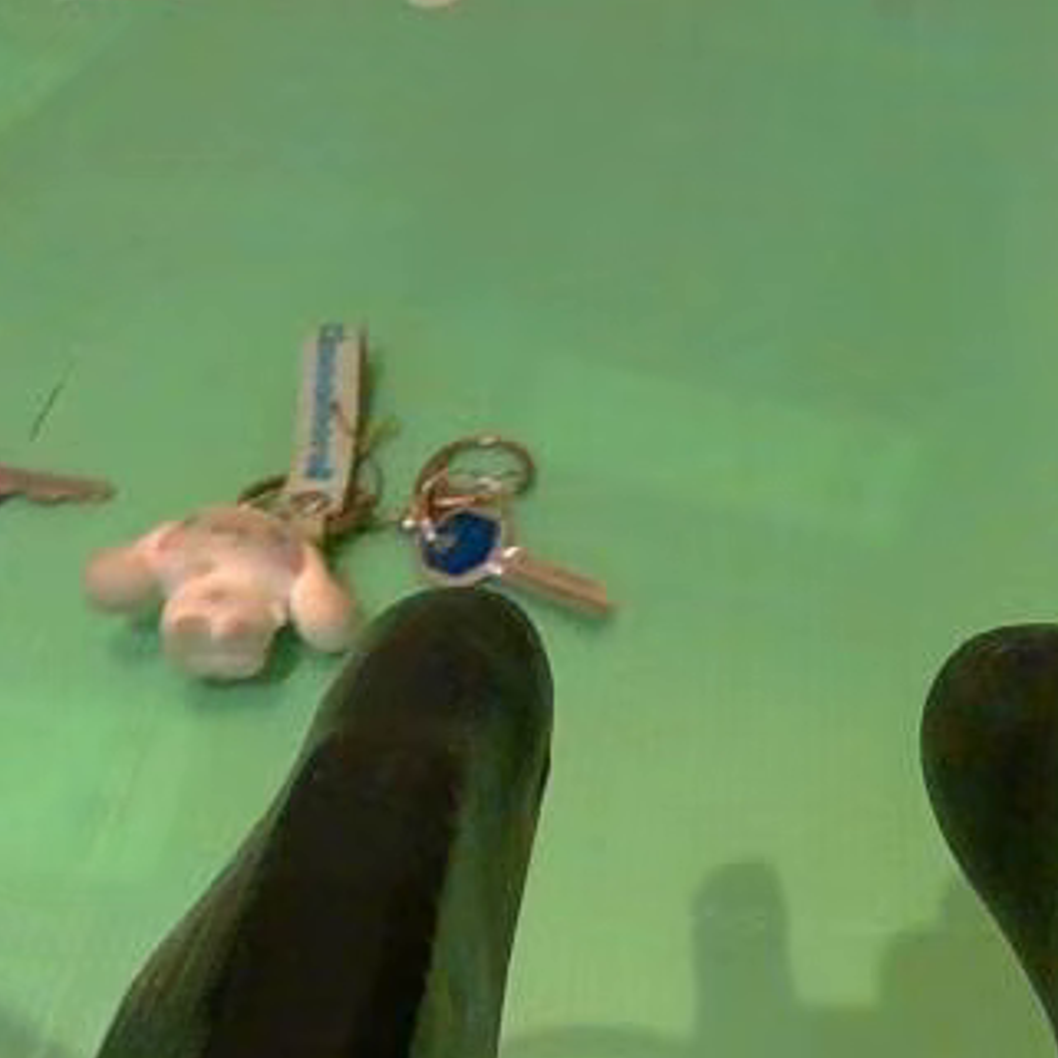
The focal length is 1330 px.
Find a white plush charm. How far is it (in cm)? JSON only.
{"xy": [232, 575], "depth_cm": 24.9}
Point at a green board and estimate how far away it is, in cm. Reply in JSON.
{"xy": [815, 262], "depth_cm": 33.5}
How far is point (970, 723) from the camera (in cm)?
9.4
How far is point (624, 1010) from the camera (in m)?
0.21
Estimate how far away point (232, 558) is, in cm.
25.2
